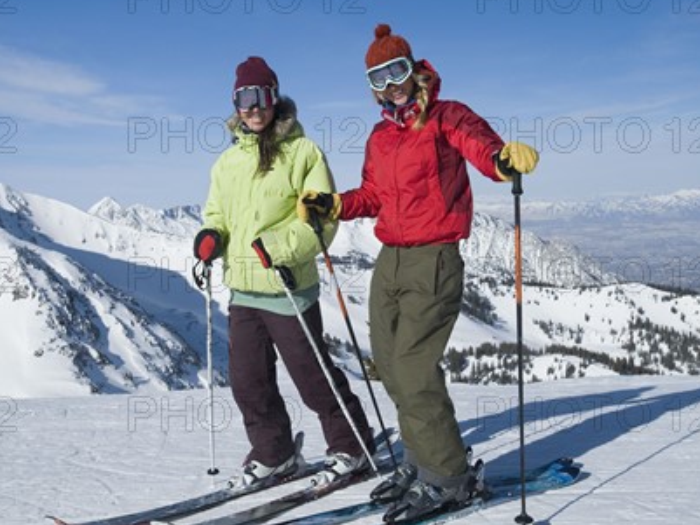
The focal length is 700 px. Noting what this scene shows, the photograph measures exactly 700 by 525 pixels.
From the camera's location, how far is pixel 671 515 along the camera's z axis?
4.43 m

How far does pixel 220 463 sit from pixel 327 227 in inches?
95.2

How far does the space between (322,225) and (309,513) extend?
6.02 feet

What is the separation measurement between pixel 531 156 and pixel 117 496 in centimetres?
360

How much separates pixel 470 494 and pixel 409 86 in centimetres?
258

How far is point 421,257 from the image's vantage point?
4.33 metres

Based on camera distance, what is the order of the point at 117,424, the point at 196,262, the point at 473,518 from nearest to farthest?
1. the point at 473,518
2. the point at 196,262
3. the point at 117,424

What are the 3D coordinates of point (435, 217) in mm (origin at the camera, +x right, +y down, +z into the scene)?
(519, -281, 4303)

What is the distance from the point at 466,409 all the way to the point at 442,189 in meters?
4.92

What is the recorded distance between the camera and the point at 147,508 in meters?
4.60

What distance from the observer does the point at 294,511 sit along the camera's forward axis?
4.46 m

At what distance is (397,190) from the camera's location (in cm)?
441

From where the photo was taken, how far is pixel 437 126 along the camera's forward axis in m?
4.32

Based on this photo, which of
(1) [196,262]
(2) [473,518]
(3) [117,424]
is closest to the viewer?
(2) [473,518]

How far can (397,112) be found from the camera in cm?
448

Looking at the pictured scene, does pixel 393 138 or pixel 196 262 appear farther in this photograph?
pixel 196 262

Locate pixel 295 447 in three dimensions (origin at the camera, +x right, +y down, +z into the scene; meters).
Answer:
(-0.40, 1.36, 5.19)

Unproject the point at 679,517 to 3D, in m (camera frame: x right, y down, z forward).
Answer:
(1.96, 1.51, 4.40)

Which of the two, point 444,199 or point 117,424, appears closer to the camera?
point 444,199

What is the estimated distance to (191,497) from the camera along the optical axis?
4849 mm

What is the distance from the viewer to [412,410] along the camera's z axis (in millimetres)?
4344

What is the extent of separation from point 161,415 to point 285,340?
3.72 m

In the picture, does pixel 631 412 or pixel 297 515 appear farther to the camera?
pixel 631 412
